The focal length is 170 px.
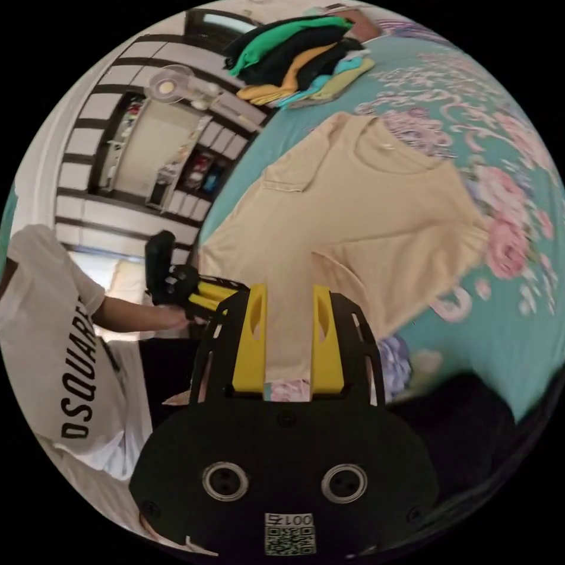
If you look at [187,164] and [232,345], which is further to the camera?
[187,164]

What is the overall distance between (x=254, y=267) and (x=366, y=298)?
0.278 meters

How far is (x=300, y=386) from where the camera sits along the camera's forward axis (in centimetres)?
26.6

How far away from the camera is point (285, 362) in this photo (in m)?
0.297

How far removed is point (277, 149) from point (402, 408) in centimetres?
71.1

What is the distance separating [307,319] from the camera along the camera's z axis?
28.2 cm

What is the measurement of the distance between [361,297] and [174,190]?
10.276ft

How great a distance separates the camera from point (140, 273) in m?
2.532

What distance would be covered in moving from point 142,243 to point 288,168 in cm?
346.5

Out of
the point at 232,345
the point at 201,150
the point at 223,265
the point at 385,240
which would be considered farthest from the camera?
the point at 201,150

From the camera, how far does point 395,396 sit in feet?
0.524

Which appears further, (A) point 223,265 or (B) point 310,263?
(A) point 223,265

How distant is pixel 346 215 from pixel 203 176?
3.021 metres

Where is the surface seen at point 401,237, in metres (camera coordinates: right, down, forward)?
(0.165, -0.064, 0.192)

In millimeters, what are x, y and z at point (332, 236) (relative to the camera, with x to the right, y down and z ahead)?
(85, -79, 273)

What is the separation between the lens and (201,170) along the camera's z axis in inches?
88.53

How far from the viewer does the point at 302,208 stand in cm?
33.3

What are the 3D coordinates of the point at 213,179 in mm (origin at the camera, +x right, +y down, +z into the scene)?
(-1182, -1766, 2416)

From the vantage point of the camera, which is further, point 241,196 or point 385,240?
point 241,196

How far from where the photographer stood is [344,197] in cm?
26.5

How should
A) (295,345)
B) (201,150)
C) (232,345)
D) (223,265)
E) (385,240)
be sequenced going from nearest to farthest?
(232,345) → (385,240) → (295,345) → (223,265) → (201,150)

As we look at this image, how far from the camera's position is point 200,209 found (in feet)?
8.556

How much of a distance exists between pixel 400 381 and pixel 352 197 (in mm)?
293
